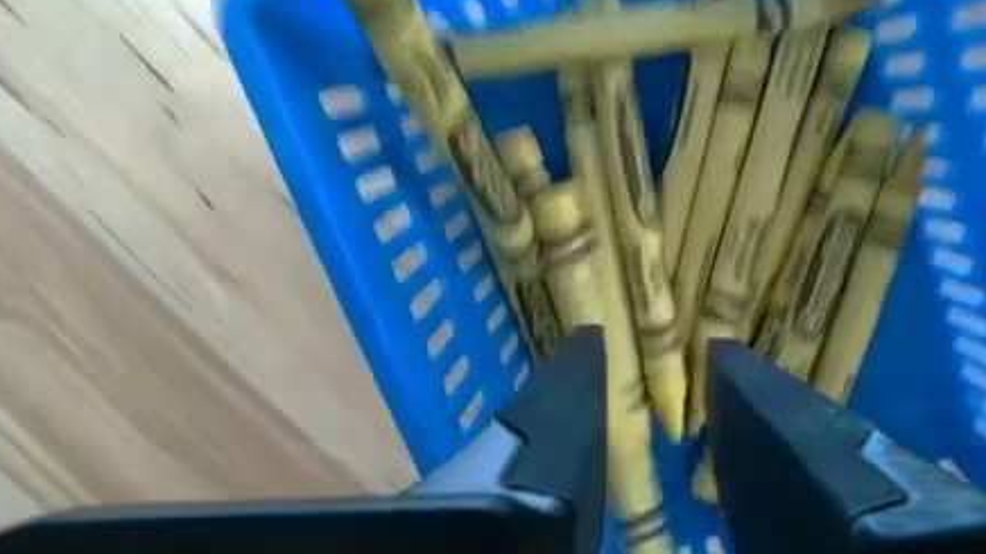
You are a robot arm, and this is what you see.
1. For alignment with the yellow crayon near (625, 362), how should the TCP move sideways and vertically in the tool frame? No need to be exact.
7 millimetres to the left, 9 millimetres down
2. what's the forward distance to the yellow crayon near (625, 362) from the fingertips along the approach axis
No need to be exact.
14 millimetres
